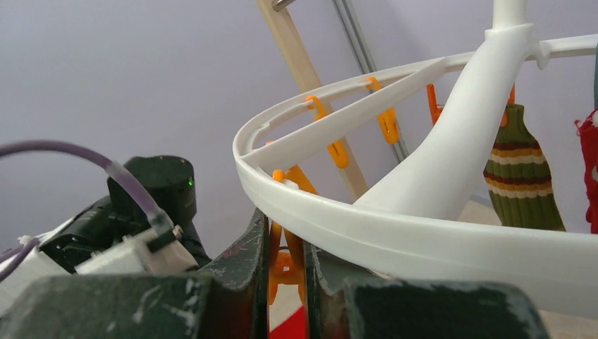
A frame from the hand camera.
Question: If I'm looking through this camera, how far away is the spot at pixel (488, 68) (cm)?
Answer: 18.6cm

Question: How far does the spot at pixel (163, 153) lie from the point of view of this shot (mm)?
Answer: 703mm

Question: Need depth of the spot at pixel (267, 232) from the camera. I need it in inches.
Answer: 4.2in

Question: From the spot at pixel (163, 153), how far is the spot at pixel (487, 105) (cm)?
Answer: 68.1cm

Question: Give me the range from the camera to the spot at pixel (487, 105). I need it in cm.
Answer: 16.6cm

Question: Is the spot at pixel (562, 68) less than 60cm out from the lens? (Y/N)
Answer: Y

